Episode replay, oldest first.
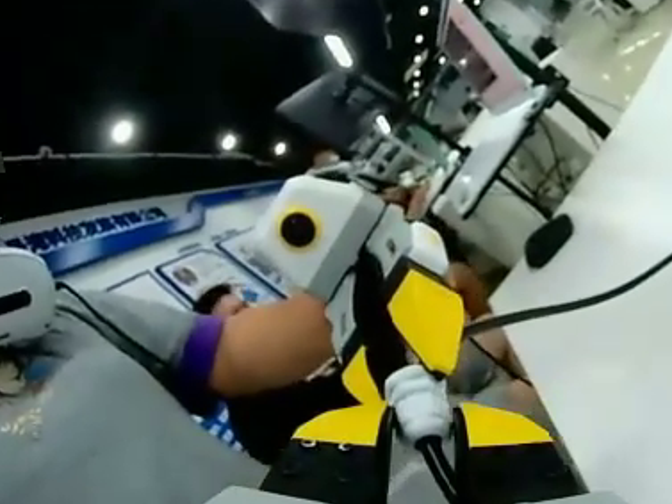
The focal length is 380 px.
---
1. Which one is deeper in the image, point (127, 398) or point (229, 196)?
point (229, 196)
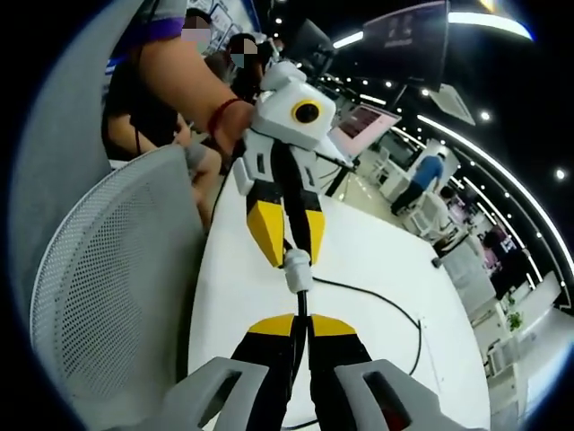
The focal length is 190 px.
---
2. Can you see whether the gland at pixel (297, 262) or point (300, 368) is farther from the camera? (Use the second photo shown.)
point (300, 368)
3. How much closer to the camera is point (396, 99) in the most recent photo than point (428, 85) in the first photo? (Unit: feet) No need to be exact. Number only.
16
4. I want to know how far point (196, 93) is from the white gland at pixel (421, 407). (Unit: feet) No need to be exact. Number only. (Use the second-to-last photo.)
10
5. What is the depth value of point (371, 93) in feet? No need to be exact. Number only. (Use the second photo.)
14
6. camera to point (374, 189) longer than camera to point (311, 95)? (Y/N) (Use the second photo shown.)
Y
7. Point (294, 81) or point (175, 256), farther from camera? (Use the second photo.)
point (175, 256)
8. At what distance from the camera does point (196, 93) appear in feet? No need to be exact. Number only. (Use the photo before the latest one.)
9
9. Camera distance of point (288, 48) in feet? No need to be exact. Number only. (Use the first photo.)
10
